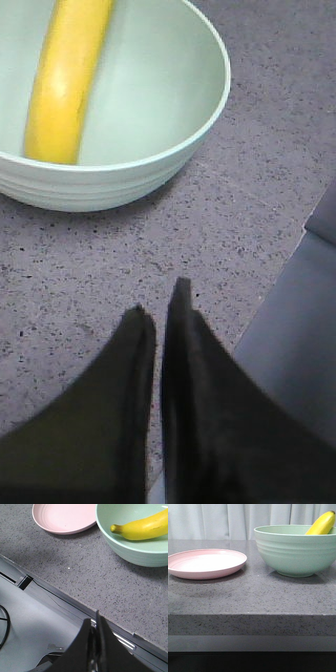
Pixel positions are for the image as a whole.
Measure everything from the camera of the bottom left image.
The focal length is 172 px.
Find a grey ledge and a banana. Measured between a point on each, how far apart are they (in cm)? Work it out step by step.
Grey ledge: at (33, 619), depth ≈ 127.5 cm
Banana: at (155, 525), depth ≈ 30.5 cm
Difference in the image plane ≈ 65.2 cm
Depth difference = 127.5 - 30.5 = 97.0 cm
Distance = √(difference in the image plane² + depth difference²) = √(65.2² + 97.0²) = 116.9 cm
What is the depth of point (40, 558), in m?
0.385
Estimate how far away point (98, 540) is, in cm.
37.8
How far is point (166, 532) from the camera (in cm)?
30.9
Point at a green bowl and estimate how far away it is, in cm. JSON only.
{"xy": [148, 553], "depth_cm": 22.9}
